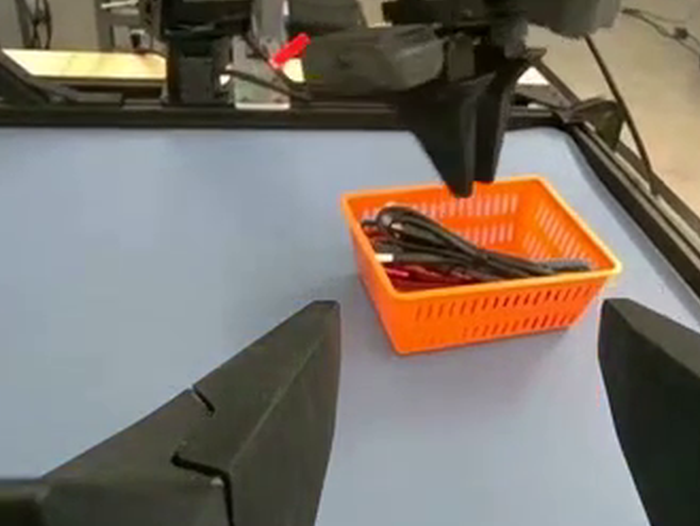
**Please compare point (x=43, y=314) and point (x=450, y=482) and say which is nearer to the camera.**
It looks like point (x=450, y=482) is nearer.

**What is the true 3D distance from point (x=522, y=371) to point (x=43, y=314)?**
About 0.287 metres.

**I need to know: is point (x=254, y=456) over 0.1 metres from the camera?**
No.

**Distance, point (x=552, y=433) to point (x=450, y=482)?**
The distance is about 0.068 metres.

**In the actual world, point (x=152, y=152) is how far from point (x=254, y=456)?**
It's about 0.574 metres.

**what is distance of point (x=522, y=371) to the camera**
Estimated at 0.418 metres.

**How far does point (x=607, y=418) lie from the point of view of this shot?**
Roughly 0.390 metres from the viewpoint.

**Point (x=152, y=152) — depth?**
Close to 0.609 metres.

